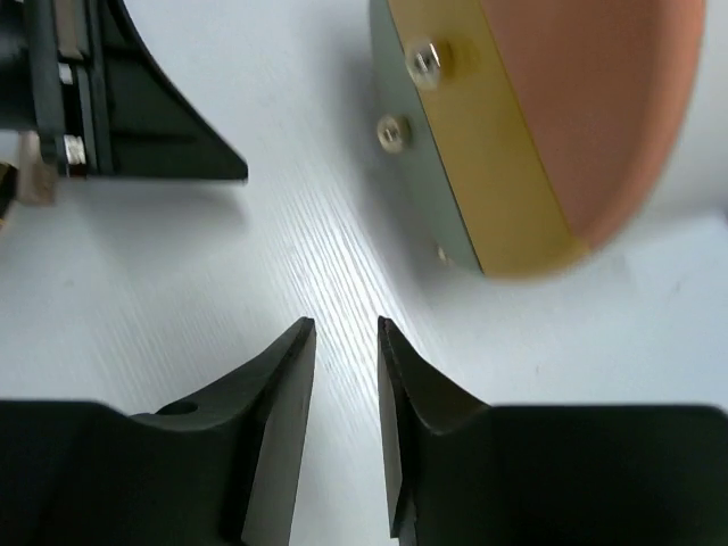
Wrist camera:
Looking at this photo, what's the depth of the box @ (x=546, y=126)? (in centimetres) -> Around 18 centimetres.
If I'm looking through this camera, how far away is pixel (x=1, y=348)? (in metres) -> Around 0.29 metres.
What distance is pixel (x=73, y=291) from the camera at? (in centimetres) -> Around 30 centimetres.
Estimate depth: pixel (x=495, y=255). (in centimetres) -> Around 24 centimetres.
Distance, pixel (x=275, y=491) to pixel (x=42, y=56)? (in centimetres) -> Around 19 centimetres.
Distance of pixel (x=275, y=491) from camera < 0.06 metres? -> No.
